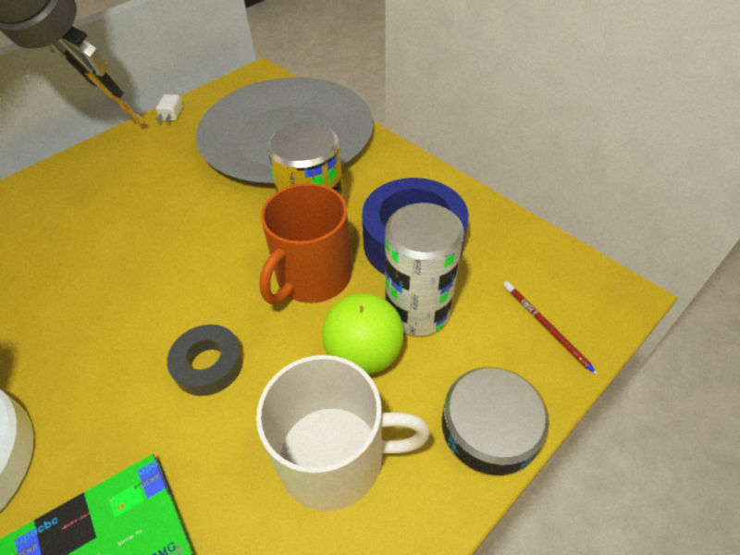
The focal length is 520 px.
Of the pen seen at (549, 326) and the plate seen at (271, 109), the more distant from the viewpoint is the plate.
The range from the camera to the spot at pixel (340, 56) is 207.5 centimeters.
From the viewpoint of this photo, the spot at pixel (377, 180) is 65.8 centimeters away.
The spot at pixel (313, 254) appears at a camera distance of 48.2 centimeters.
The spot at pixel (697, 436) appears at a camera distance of 107.7 centimeters.
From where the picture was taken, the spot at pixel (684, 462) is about 104.5 centimeters away.
